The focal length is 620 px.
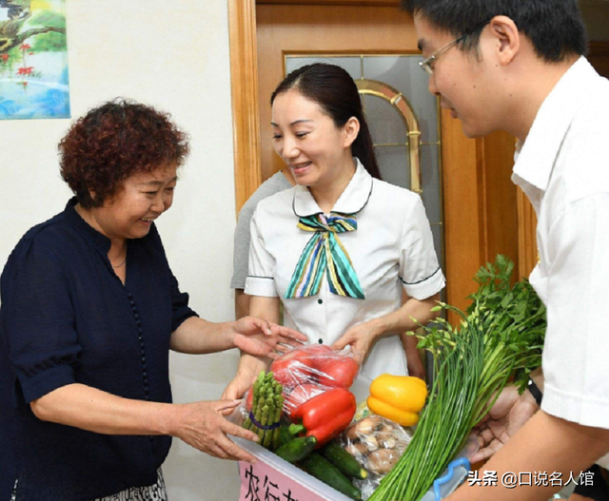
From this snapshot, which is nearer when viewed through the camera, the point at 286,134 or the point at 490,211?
the point at 286,134

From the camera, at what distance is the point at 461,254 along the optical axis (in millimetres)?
2752

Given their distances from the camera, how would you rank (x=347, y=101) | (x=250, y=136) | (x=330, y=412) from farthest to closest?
(x=250, y=136)
(x=347, y=101)
(x=330, y=412)

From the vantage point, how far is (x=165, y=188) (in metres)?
1.49

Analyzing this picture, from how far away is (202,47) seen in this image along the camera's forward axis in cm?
244

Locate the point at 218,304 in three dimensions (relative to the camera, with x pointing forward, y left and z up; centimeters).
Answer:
(250, 35, -22)

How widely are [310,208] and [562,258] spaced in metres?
0.99

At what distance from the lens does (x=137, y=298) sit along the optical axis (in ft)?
4.99

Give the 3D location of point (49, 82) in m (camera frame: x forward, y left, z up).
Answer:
(2.34, 0.96, 0.63)

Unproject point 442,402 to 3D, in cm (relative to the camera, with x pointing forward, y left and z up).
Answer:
(106, -24, -26)

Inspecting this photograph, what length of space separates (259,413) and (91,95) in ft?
5.65

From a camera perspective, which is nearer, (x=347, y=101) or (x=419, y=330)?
(x=347, y=101)

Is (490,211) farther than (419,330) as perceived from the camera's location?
Yes

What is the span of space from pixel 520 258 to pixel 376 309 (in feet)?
4.16

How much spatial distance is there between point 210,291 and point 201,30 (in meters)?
1.03

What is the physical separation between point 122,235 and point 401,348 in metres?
0.81

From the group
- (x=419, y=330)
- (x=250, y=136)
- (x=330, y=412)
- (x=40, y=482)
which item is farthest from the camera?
(x=250, y=136)

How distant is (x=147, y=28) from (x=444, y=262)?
1.58 meters

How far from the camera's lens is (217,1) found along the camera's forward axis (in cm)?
244

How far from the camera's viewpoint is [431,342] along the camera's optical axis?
1126 millimetres

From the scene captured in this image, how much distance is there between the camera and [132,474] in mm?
1475

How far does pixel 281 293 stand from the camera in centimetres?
169

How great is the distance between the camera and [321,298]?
1.64 m
